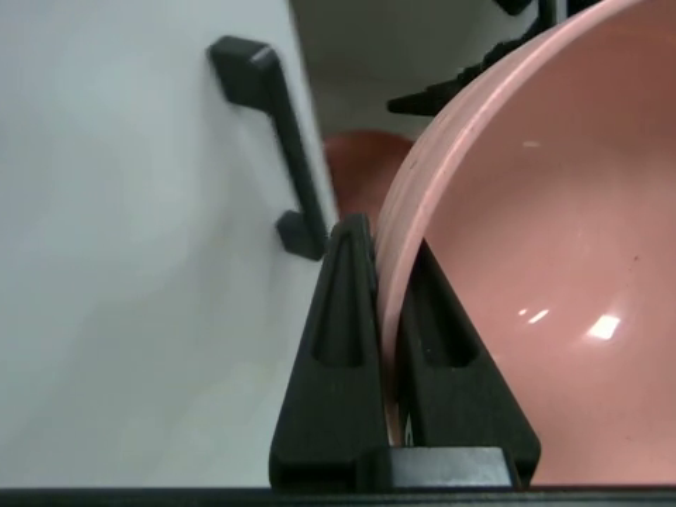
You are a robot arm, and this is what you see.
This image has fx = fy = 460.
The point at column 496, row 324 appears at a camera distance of 168 mm.
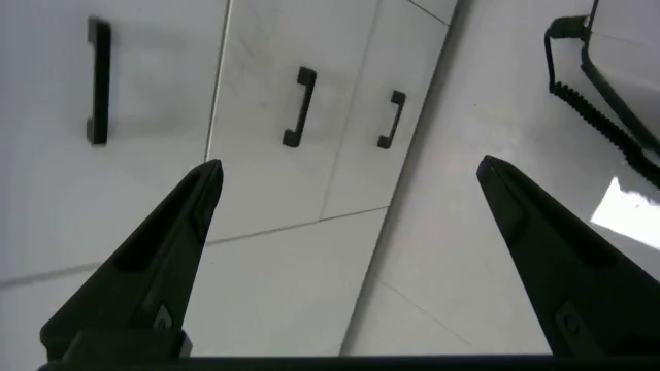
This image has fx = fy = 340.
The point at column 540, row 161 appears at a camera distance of 620 mm.
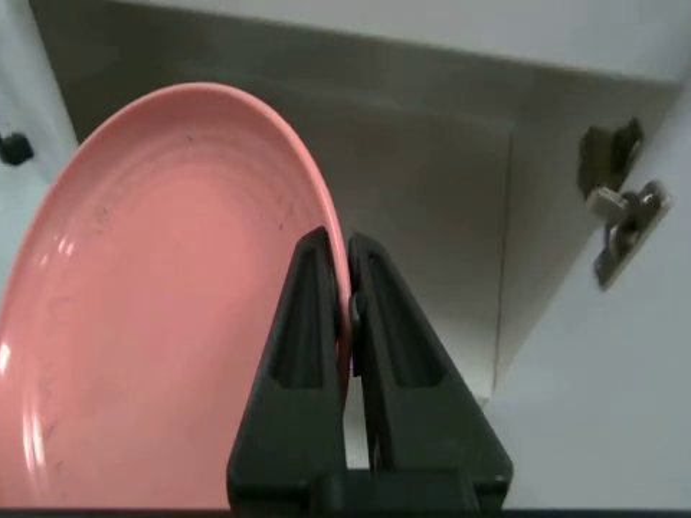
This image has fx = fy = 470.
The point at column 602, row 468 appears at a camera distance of 254 mm.
